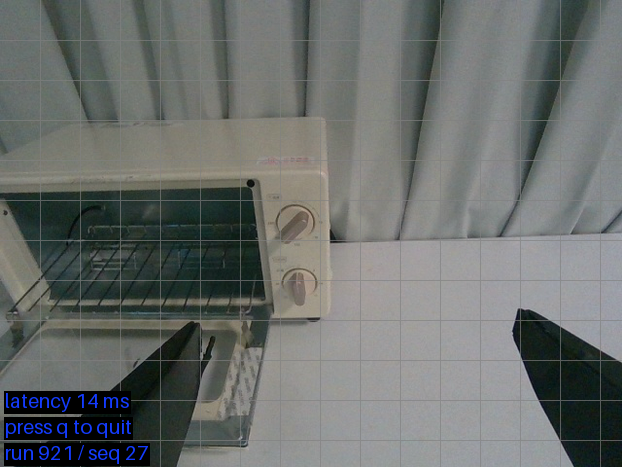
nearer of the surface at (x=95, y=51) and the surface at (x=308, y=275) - the surface at (x=308, y=275)
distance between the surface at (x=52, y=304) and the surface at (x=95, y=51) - 12.2 inches
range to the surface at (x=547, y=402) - 3.5 inches
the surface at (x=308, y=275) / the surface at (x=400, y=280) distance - 7.4 inches
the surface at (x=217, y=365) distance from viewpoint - 16.2 inches
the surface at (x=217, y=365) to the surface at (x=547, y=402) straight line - 14.6 inches
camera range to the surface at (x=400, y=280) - 21.1 inches
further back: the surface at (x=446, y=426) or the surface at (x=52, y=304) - the surface at (x=52, y=304)
